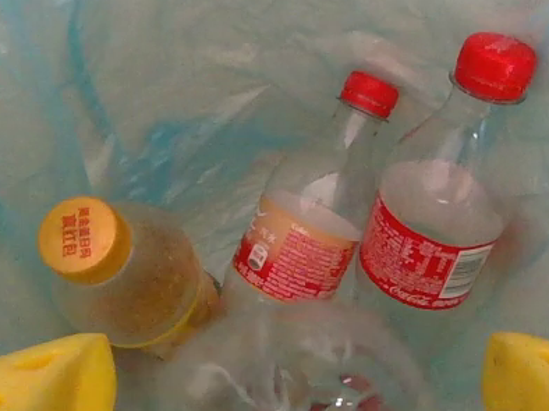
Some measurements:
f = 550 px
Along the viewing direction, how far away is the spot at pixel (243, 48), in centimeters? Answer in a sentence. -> The spot at pixel (243, 48) sits 27.9 cm from the camera.
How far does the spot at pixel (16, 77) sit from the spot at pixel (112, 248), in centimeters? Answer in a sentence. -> As the crow flies, the spot at pixel (112, 248) to the spot at pixel (16, 77) is 6.7 cm.
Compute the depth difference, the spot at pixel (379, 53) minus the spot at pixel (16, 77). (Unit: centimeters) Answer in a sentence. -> The difference in camera distance, the spot at pixel (379, 53) minus the spot at pixel (16, 77), is 7.1 cm.
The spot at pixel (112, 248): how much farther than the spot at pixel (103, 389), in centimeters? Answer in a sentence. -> The spot at pixel (112, 248) is farther from the camera than the spot at pixel (103, 389) by 9.9 cm.
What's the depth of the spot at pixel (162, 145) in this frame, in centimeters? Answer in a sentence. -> The scene depth at the spot at pixel (162, 145) is 32.3 cm.
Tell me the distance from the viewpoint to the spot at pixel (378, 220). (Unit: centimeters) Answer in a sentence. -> Measured from the camera, the spot at pixel (378, 220) is 25.4 cm away.
